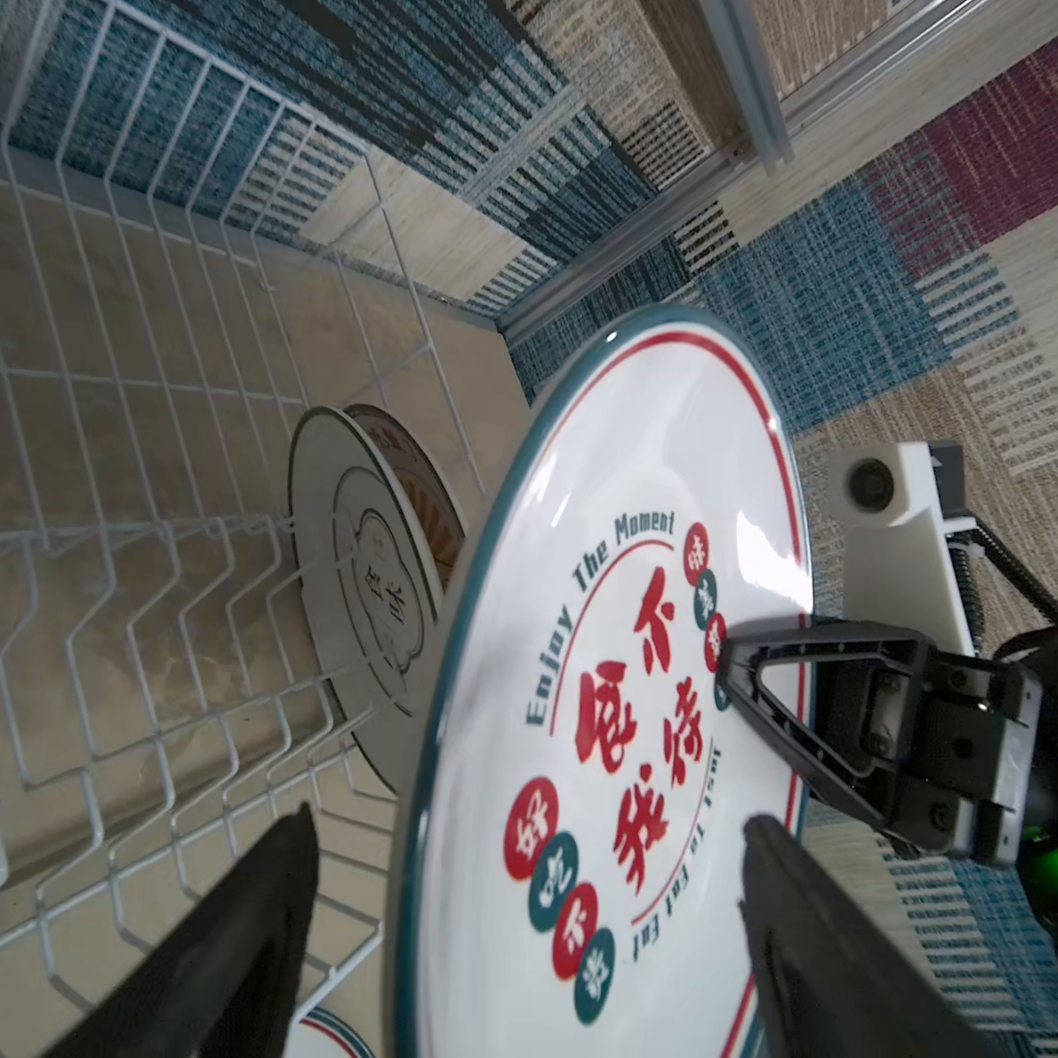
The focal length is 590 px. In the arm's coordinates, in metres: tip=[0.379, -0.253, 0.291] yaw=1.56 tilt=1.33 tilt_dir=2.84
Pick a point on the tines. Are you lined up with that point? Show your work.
Tines: pixel (17, 642)
Where the gripper would land if lowered vertically: (493, 860)
Offset right in the picture ≈ -0.043 m
Offset up in the picture ≈ 0.117 m
Picture right, in the arm's axes = (cos(yaw), sin(yaw)) = (cos(1.56), sin(1.56)) = (0.011, 1.000)
Picture up, in the arm's axes = (-sin(yaw), cos(yaw)) = (-1.000, 0.011)
Move = offset right * picture right + offset up * picture up = -0.043 * (0.011, 1.000) + 0.117 * (-1.000, 0.011) = (-0.117, -0.042) m
Target = tip + move = (0.379, -0.253) + (-0.117, -0.042) = (0.262, -0.295) m
Length of the move = sqrt((-0.117)^2 + (-0.042)^2) = 0.124 m
Lined up (within 0.02 m)? 0.124 >= 0.02, so no
